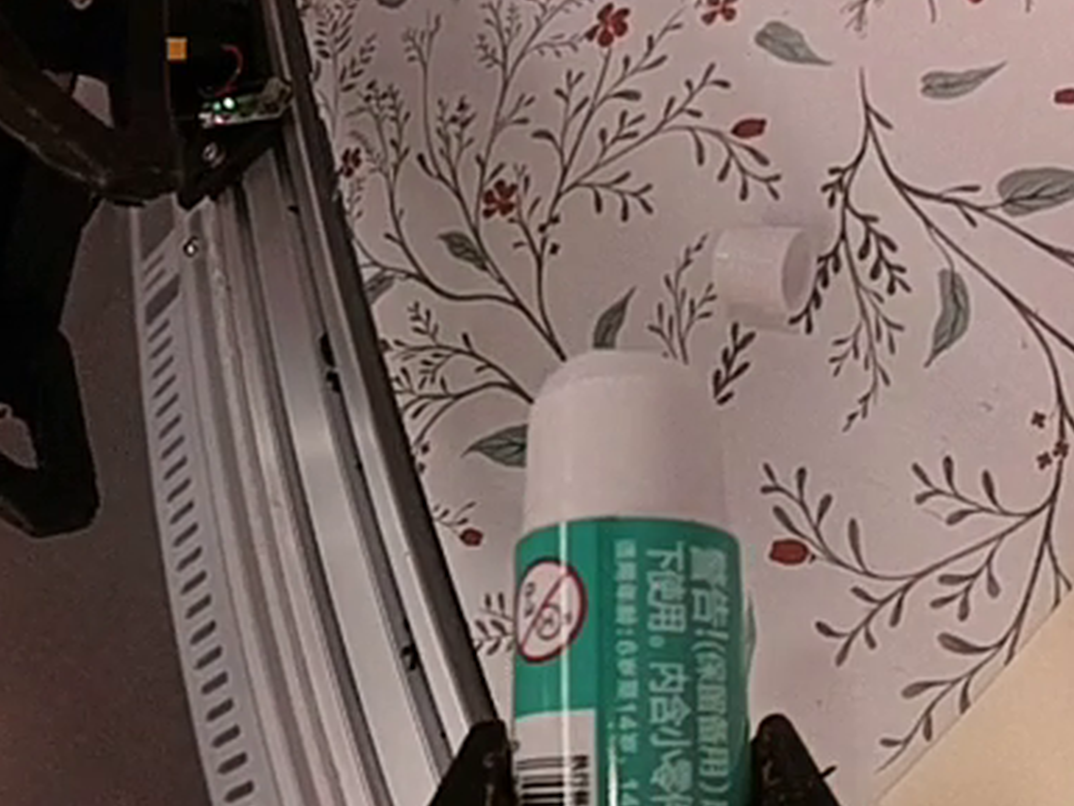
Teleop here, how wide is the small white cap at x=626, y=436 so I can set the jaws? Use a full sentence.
Side to side, the width of the small white cap at x=626, y=436 is about 2.0cm.

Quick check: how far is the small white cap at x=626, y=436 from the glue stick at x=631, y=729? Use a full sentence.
The segment joining the small white cap at x=626, y=436 and the glue stick at x=631, y=729 has a length of 2.9cm.

